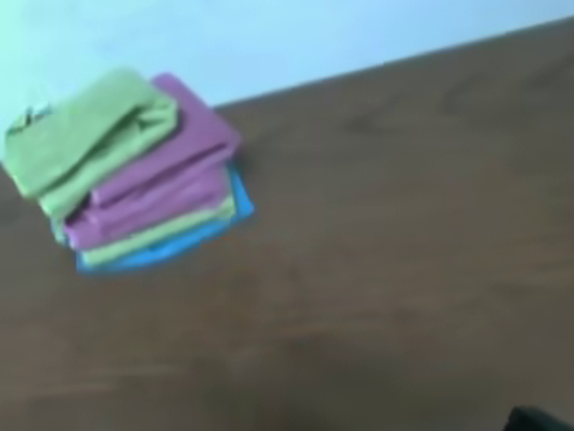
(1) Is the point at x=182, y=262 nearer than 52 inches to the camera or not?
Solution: Yes
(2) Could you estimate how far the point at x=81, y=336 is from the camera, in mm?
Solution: 510 millimeters
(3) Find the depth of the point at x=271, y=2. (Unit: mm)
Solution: 693 millimeters
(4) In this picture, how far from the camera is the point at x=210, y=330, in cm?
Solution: 50.1 centimeters
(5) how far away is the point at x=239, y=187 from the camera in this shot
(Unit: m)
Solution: 0.595 meters
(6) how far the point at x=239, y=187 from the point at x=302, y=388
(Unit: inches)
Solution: 8.4 inches
